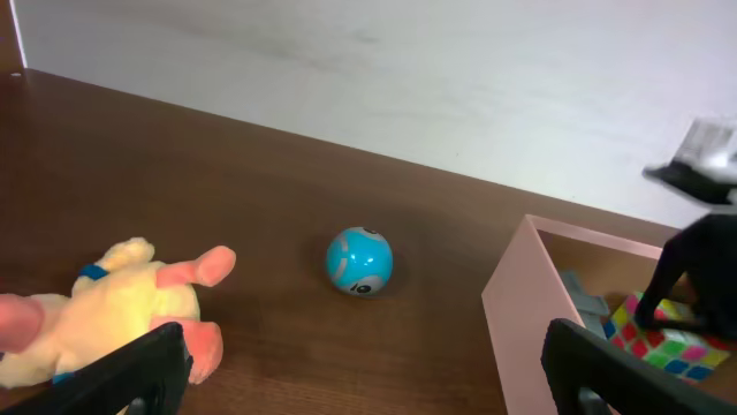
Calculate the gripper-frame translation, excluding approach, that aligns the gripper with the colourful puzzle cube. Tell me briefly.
Adjust 26.9 centimetres right and 17.6 centimetres down.
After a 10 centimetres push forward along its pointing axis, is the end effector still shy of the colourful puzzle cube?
Yep
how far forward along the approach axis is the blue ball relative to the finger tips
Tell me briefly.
Roughly 19.3 centimetres.
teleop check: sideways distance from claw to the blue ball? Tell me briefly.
Around 0.8 centimetres left.
